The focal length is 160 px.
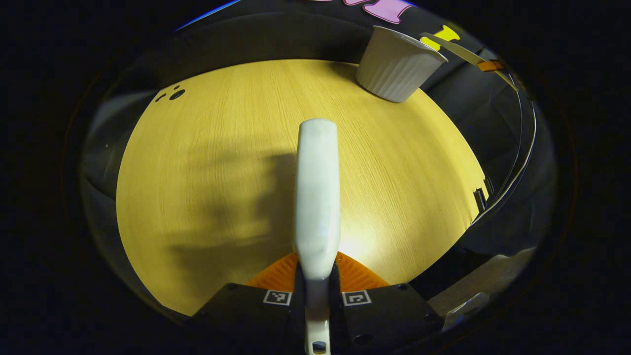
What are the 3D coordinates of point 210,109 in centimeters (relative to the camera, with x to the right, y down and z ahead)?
(-20.5, -16.0, 22.8)

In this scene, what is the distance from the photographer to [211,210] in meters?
0.179

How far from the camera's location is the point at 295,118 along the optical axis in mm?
251

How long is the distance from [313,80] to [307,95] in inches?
2.95

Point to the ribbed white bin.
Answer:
(398, 66)

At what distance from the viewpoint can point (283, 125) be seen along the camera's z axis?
9.52 inches

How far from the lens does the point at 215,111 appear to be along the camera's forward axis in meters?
0.228

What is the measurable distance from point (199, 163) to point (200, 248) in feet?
0.468

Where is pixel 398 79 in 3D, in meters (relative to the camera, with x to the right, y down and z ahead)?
(0.191, -0.265, 0.252)

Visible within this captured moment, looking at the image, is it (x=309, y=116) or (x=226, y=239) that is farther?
(x=309, y=116)

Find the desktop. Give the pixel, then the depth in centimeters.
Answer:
(206,173), 19.3 centimeters

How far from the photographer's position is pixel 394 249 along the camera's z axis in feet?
0.676

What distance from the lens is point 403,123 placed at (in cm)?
30.8

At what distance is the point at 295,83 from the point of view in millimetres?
288

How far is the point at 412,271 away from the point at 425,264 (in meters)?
0.035

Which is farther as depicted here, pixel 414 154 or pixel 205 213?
pixel 414 154

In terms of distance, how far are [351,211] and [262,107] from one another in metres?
0.253

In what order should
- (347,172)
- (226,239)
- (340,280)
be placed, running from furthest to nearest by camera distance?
(347,172)
(226,239)
(340,280)

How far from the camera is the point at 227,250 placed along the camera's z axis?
0.166 m

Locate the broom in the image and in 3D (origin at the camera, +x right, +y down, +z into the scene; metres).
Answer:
(317, 197), at (0.001, 0.012, 0.101)
